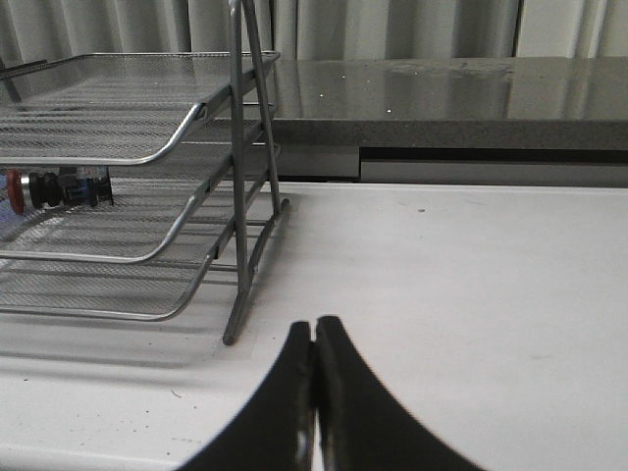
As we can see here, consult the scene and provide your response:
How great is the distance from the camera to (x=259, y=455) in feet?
0.21

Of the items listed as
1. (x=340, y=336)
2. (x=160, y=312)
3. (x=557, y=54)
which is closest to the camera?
(x=340, y=336)

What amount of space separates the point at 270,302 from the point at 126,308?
0.402ft

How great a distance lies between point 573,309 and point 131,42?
1.22 m

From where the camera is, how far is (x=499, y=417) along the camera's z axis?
31.9 cm

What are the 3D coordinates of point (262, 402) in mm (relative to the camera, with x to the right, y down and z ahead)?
(-9, 29, 79)

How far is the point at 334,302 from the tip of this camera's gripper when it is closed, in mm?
320

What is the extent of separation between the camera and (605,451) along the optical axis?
0.29m

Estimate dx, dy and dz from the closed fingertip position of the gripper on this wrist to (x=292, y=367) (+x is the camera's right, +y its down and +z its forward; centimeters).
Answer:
(-0.5, -0.5, -2.7)

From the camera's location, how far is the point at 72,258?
32.1 centimetres

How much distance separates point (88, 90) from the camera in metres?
0.55

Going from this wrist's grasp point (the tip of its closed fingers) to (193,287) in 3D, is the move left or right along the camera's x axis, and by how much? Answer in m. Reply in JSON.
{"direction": "left", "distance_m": 0.093}

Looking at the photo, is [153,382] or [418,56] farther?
[418,56]

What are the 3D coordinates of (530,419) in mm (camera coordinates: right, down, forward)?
(139, 127, 316)

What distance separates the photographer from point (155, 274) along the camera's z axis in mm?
458

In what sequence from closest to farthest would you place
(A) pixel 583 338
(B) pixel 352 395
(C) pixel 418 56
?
(B) pixel 352 395 → (A) pixel 583 338 → (C) pixel 418 56

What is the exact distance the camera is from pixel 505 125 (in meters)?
0.61

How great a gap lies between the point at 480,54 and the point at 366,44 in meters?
0.28

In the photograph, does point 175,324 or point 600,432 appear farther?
point 175,324

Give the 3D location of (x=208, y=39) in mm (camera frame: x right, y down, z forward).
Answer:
(-280, -476, 1242)

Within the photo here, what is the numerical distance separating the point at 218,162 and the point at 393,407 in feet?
1.07

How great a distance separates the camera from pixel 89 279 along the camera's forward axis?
1.482 feet

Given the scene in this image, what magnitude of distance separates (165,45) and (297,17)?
1.164 ft

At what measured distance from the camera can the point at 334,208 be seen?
2.020 feet

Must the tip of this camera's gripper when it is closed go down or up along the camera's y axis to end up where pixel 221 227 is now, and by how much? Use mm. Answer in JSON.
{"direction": "up", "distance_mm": 30}

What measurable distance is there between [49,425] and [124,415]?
0.159ft

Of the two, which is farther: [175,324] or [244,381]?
[175,324]
